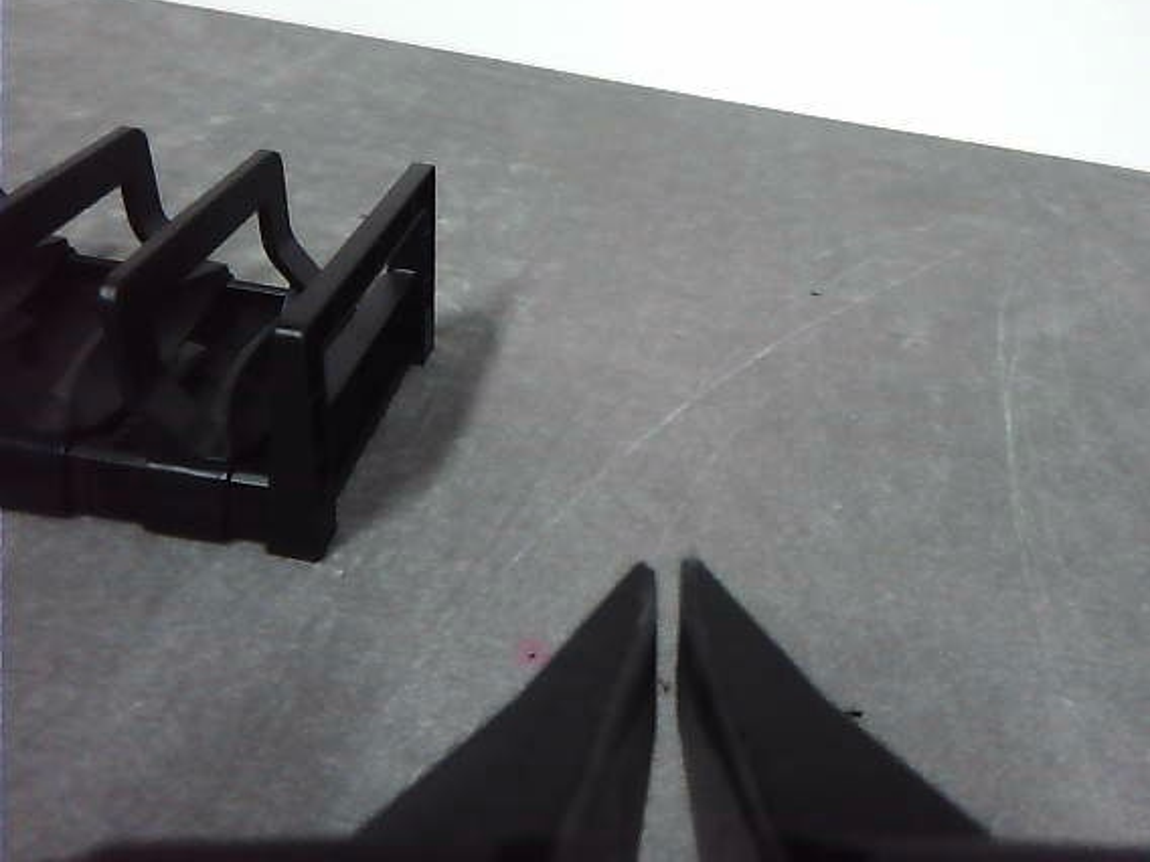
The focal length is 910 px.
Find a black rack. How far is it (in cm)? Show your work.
Position in the image: (183, 397)
Opposite edges: (183, 535), (228, 178)
Apparent span = √((228 - 183)² + (535 - 178)²) = 360 px
Actual span ≈ 11.1 cm
Distance = focal length · actual span / apparent span = 910 · 11.1 / 360 = 28.1 cm
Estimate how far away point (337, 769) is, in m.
0.217
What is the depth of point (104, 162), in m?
0.300
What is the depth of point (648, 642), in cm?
10.0
